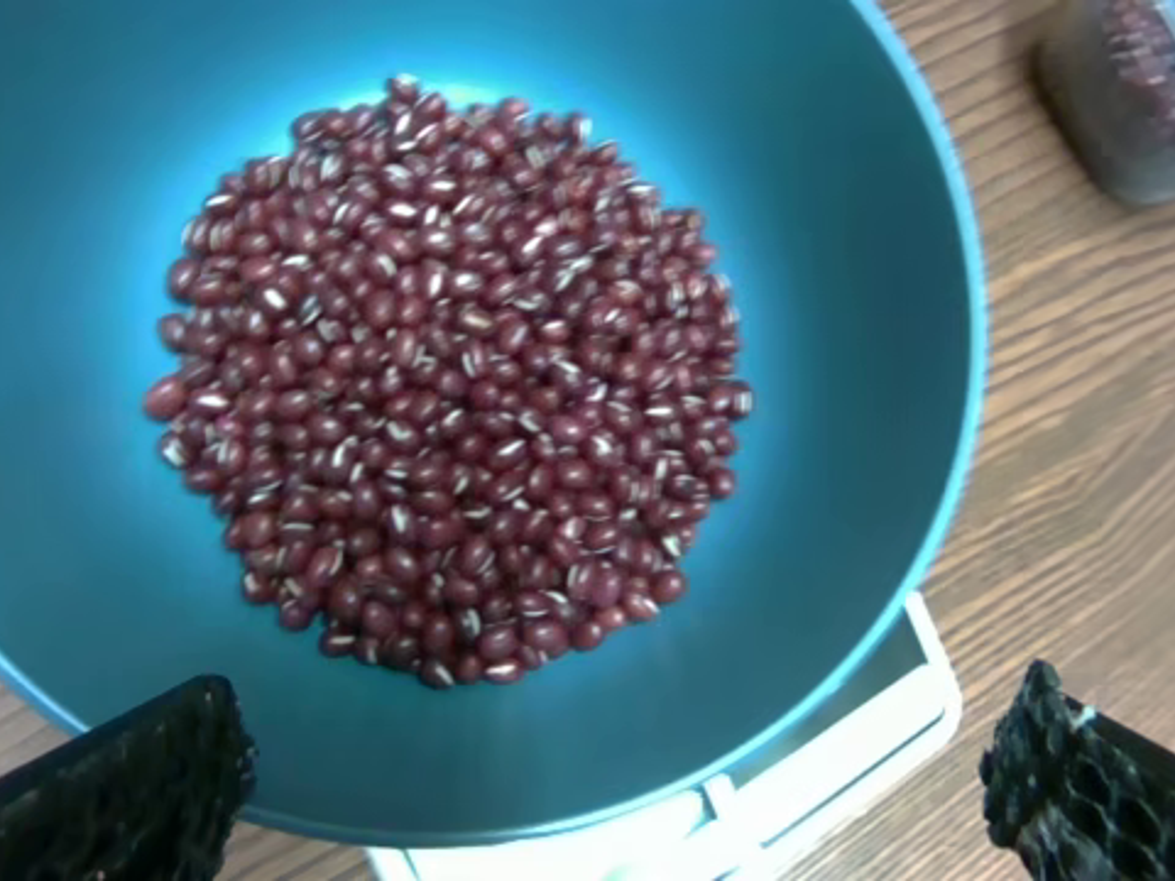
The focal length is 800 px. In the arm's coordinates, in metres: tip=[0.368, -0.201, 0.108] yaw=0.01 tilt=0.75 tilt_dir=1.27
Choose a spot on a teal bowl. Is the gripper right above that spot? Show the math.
Teal bowl: at (57, 118)
Where the gripper would land: (550, 697)
Gap right in the picture ≈ -0.087 m
Gap up in the picture ≈ 0.090 m
Picture right, in the arm's axes = (cos(yaw), sin(yaw)) = (cos(0.01), sin(0.01)) = (1.000, 0.010)
Picture up, in the arm's axes = (-sin(yaw), cos(yaw)) = (-0.010, 1.000)
Move = gap right × picture right + gap up × picture up = -0.087 × (1.000, 0.010) + 0.090 × (-0.010, 1.000) = (-0.088, 0.089) m
New position = tip + move = (0.368, -0.201) + (-0.088, 0.089) = (0.280, -0.112) m
Length of the move = √((-0.088)² + 0.089²) = 0.125 m
Lined up (within 0.02 m)? 0.125 ≥ 0.02, so no
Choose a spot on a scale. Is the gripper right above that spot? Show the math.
Scale: at (738, 828)
Where the gripper would land: (550, 697)
Gap right in the picture ≈ 0.058 m
Gap up in the picture ≈ -0.035 m
Picture right, in the arm's axes = (cos(yaw), sin(yaw)) = (cos(0.01), sin(0.01)) = (1.000, 0.010)
Picture up, in the arm's axes = (-sin(yaw), cos(yaw)) = (-0.010, 1.000)
Move = gap right × picture right + gap up × picture up = 0.058 × (1.000, 0.010) + (-0.035) × (-0.010, 1.000) = (0.058, -0.034) m
New position = tip + move = (0.368, -0.201) + (0.058, -0.034) = (0.426, -0.235) m
Length of the move = √(0.058² + (-0.034)²) = 0.067 m
Lined up (within 0.02 m)? 0.067 ≥ 0.02, so no
